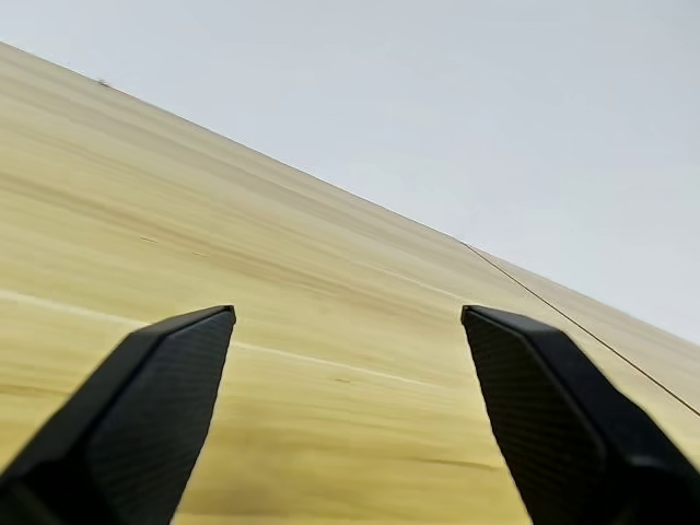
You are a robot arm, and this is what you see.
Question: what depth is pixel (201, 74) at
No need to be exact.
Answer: 58cm.

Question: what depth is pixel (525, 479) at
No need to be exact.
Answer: 7cm.

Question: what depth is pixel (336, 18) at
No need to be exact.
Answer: 55cm.

